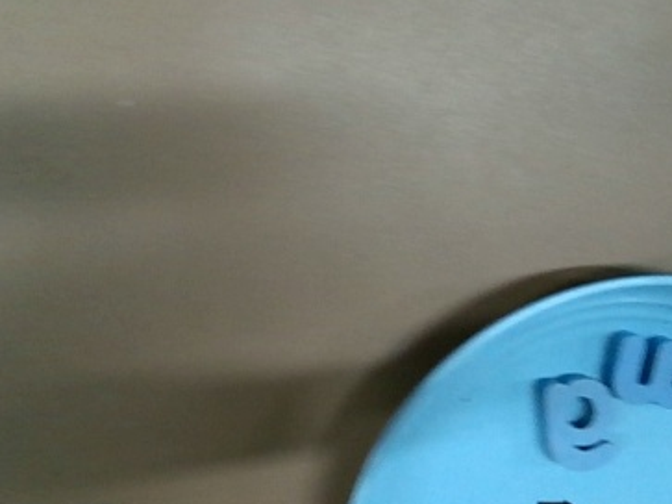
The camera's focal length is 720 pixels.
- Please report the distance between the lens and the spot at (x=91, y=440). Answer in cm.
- Approx. 23.9 cm.
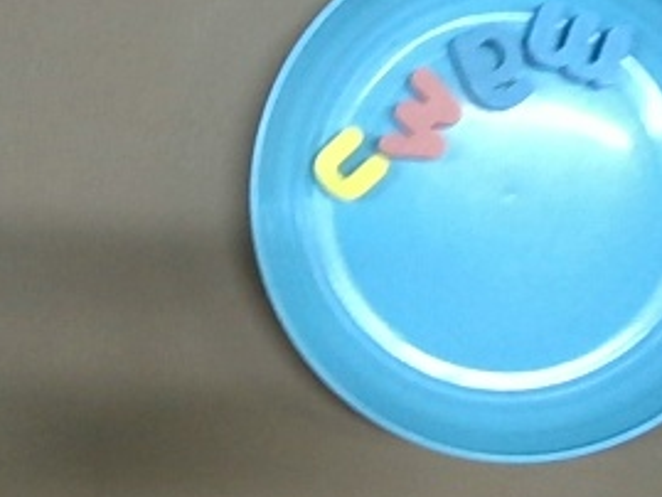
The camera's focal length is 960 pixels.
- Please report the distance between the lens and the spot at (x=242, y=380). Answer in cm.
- Approx. 37.8 cm.
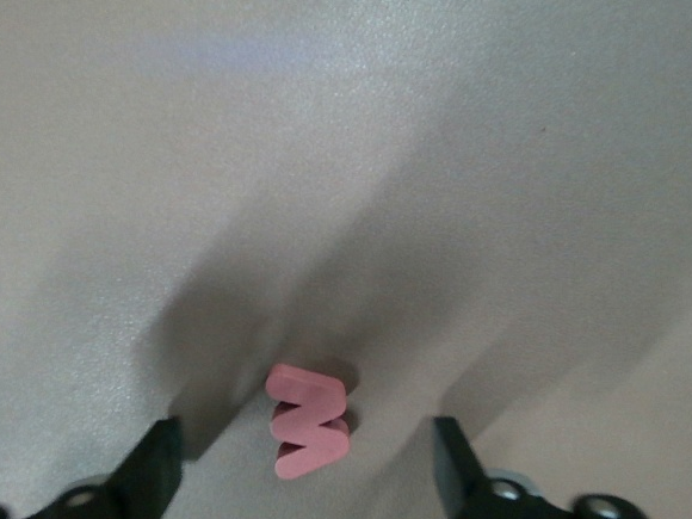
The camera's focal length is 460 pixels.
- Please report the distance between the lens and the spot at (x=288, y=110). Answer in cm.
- Approx. 13.4 cm.
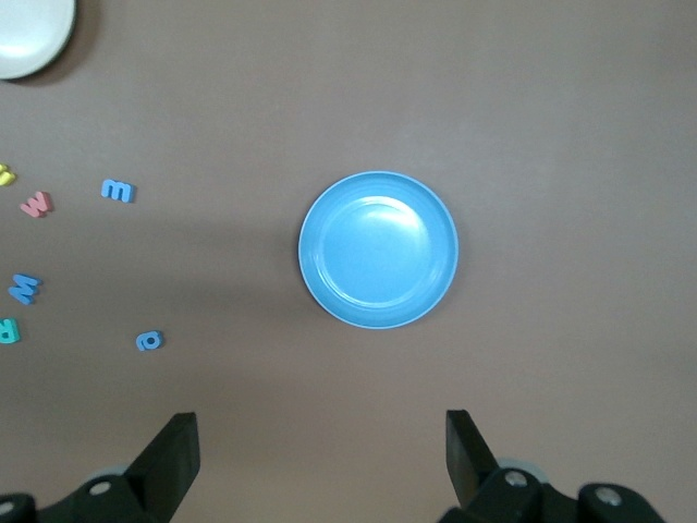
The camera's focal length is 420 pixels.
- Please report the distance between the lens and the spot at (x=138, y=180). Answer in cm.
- Approx. 54.5 cm.
